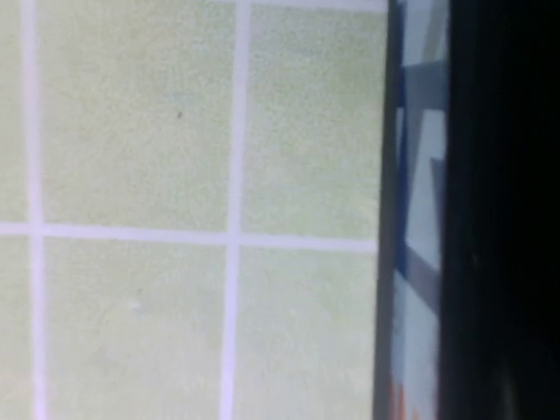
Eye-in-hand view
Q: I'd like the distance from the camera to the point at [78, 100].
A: 13.4 centimetres
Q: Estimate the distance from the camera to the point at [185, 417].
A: 15.0 centimetres
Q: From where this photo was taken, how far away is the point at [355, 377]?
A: 15.0 centimetres
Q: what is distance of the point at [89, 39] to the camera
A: 13.2 centimetres
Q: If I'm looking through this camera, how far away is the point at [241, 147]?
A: 13.8 centimetres
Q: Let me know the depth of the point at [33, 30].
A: 13.1 centimetres
